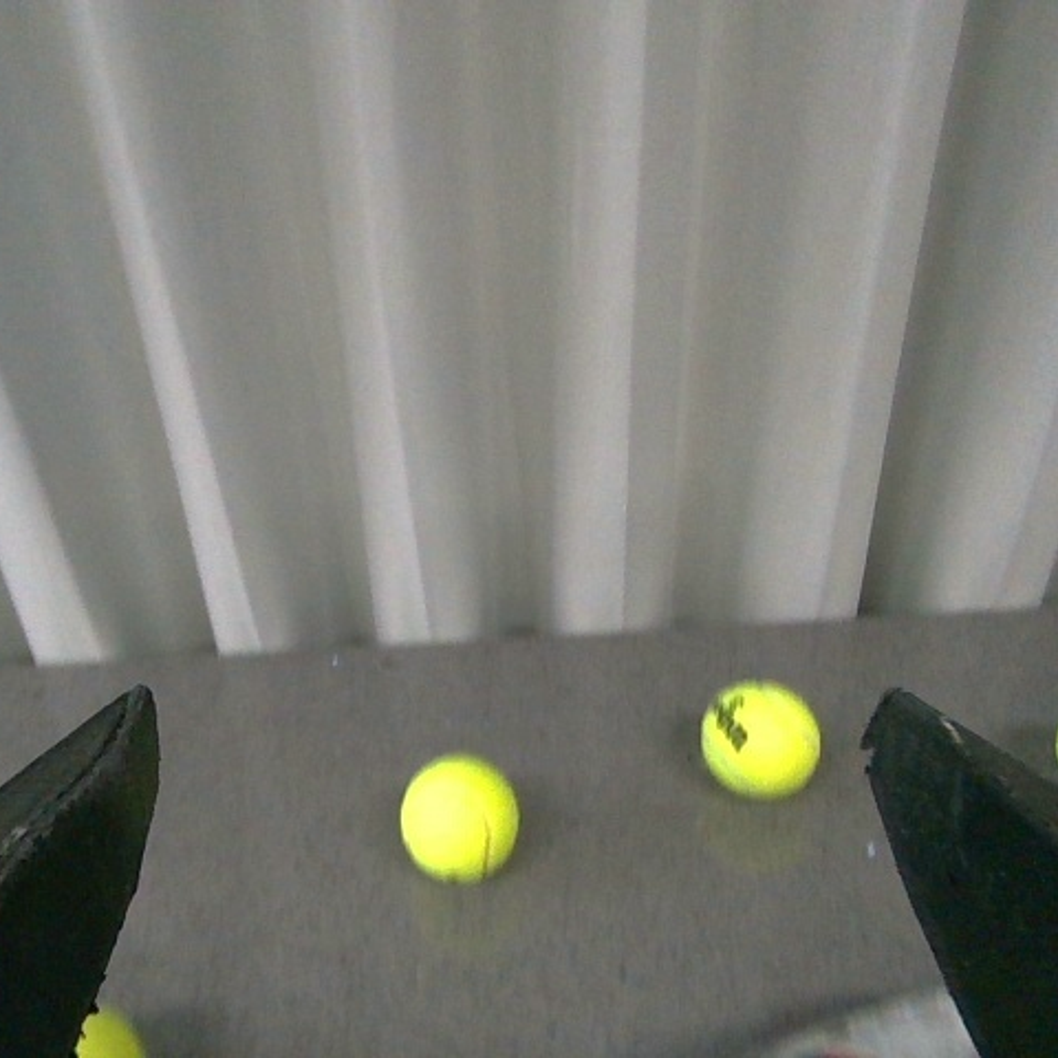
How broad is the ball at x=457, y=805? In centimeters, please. Somewhere near 6.5 cm.
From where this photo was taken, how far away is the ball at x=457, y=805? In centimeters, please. 47.5 cm from the camera.
